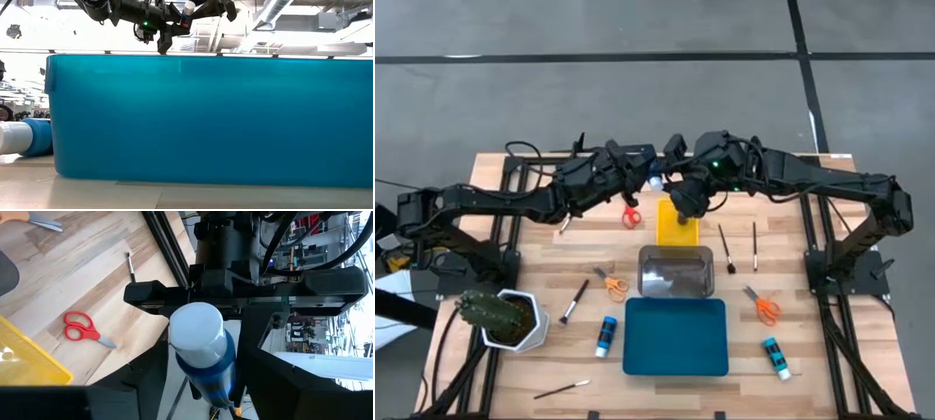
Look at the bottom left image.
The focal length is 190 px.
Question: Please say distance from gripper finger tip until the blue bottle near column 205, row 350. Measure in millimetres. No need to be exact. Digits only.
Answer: 23

